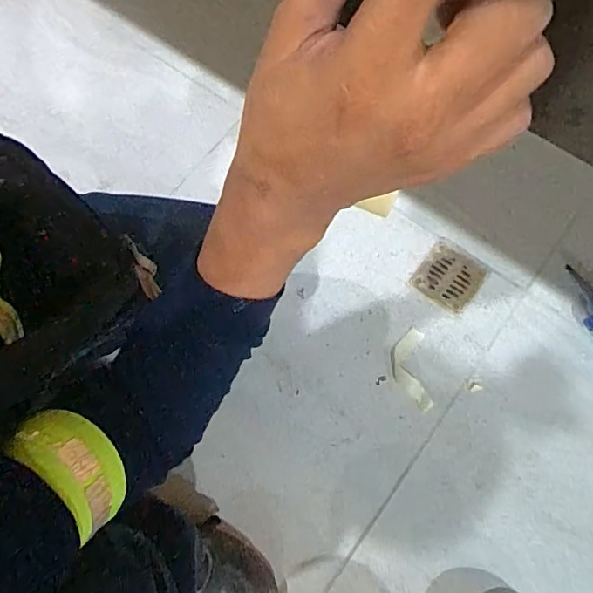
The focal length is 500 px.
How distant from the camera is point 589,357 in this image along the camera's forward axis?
79.1cm

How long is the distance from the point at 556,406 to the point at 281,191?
2.366 ft

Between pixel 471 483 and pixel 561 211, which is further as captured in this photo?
pixel 561 211

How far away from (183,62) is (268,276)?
0.905 metres

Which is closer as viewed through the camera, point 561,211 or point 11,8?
point 561,211

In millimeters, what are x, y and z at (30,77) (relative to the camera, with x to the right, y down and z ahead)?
(-538, -443, 1016)

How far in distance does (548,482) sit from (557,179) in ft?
1.638

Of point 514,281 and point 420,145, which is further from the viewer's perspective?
point 514,281

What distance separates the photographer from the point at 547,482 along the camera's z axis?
2.463ft

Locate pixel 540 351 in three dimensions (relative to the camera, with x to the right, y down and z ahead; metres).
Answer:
(0.388, 0.088, 0.803)

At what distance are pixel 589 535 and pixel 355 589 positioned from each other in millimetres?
347

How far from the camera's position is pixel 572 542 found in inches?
28.34

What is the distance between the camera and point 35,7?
3.562 feet

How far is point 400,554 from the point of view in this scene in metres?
0.704

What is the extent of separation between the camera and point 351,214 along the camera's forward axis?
2.913 feet

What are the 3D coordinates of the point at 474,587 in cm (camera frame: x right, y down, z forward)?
(24.2, 39.5, 68.5)

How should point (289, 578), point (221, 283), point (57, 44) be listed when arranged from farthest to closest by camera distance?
point (57, 44) → point (289, 578) → point (221, 283)

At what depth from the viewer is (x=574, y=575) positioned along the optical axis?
705mm

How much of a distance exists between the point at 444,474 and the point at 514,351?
22.4 centimetres

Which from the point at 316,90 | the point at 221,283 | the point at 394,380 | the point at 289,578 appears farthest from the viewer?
the point at 394,380

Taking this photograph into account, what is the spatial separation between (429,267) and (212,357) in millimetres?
563

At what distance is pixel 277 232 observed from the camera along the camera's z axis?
253 millimetres

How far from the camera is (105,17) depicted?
1086 mm
